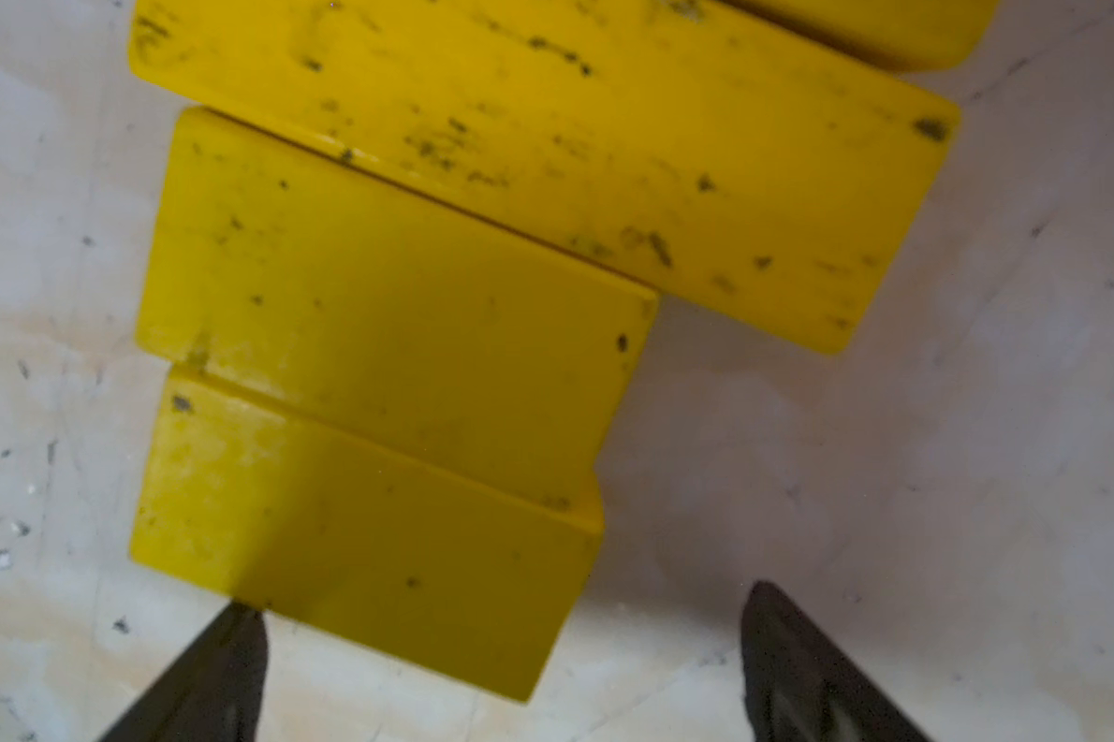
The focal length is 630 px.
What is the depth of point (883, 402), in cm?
9.2
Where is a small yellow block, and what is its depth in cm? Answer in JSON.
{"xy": [356, 6], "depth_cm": 7.0}
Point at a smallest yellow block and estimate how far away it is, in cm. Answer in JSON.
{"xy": [287, 513], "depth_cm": 8.5}
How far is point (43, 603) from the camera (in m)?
0.11
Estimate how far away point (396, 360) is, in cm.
8.0
